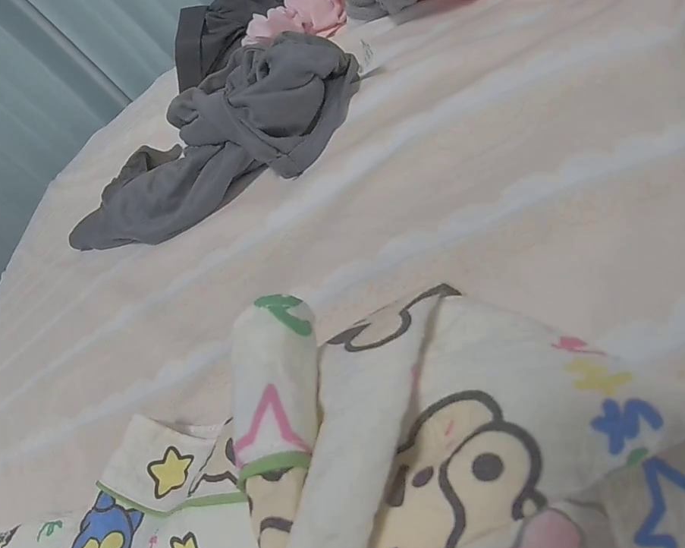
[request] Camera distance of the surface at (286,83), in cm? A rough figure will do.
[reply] 25 cm from the camera.
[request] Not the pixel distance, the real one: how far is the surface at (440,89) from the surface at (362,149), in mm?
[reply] Best guess: 63 mm.
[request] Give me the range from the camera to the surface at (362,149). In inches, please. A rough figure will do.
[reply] Somewhere near 9 in.
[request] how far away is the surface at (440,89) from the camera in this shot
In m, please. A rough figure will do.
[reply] It's about 0.24 m away.
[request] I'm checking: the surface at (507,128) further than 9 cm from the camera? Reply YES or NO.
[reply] YES
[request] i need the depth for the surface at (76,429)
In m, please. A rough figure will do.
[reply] Estimated at 0.21 m.
